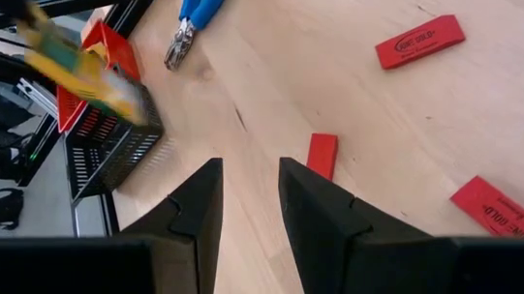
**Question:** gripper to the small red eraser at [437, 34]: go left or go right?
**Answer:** right

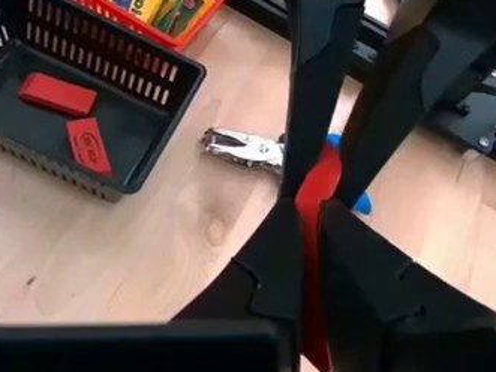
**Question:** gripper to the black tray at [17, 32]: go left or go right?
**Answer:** left

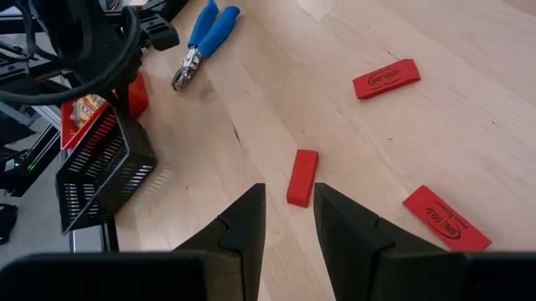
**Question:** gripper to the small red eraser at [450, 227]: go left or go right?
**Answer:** right

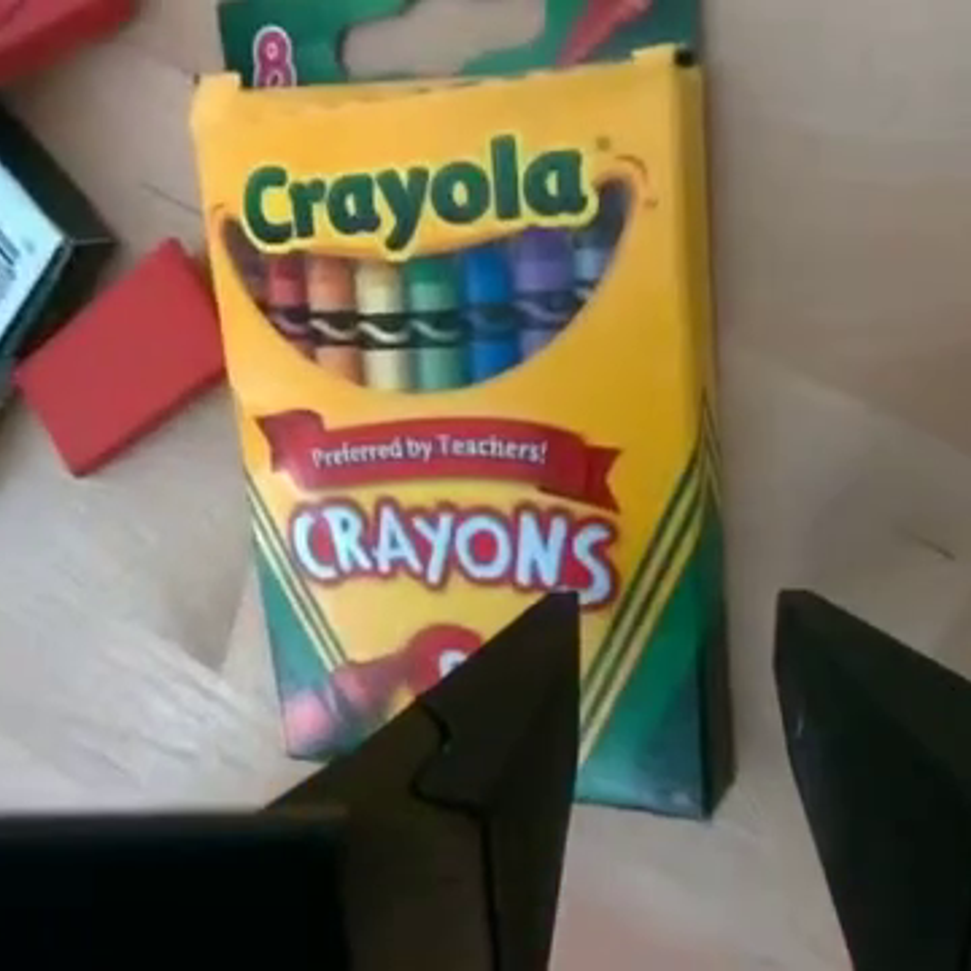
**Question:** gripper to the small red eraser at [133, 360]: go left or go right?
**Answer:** left

